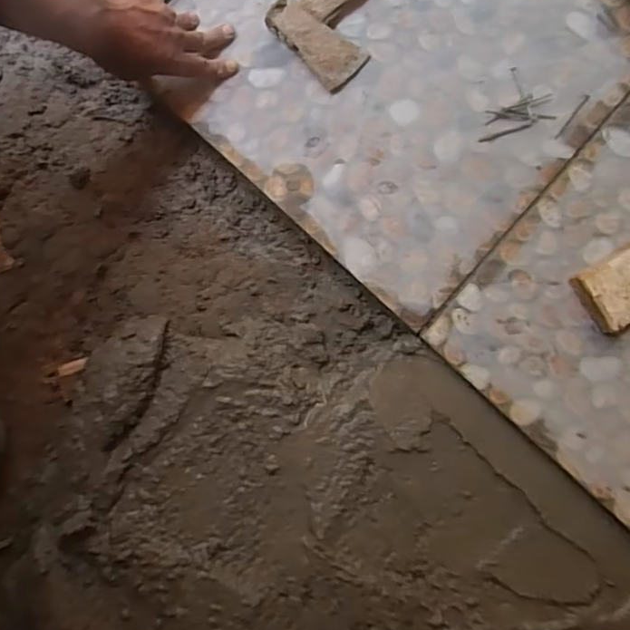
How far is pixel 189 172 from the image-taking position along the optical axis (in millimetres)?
539

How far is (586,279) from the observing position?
52.6cm

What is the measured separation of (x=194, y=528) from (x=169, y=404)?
10.3 centimetres

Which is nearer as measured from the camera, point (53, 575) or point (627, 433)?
point (53, 575)

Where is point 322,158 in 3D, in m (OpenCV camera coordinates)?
(0.005, -0.153, 0.528)

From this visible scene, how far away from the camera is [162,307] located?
54.1 cm

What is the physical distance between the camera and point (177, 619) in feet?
1.690

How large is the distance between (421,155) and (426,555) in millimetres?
349

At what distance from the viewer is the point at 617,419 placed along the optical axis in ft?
1.824

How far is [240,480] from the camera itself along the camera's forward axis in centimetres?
52.7

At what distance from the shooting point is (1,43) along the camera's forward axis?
1.708 feet

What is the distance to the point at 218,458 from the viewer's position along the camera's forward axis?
526 millimetres

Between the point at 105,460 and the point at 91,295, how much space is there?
0.153 meters

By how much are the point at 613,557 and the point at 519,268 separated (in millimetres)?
246

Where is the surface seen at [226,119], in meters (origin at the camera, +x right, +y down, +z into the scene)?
(-0.088, -0.193, 0.519)

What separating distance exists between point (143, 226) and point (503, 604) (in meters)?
0.451

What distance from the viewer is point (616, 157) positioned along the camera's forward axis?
558mm

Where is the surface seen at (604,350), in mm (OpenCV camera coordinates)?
(251, 23, 555)

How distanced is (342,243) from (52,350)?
29.9cm
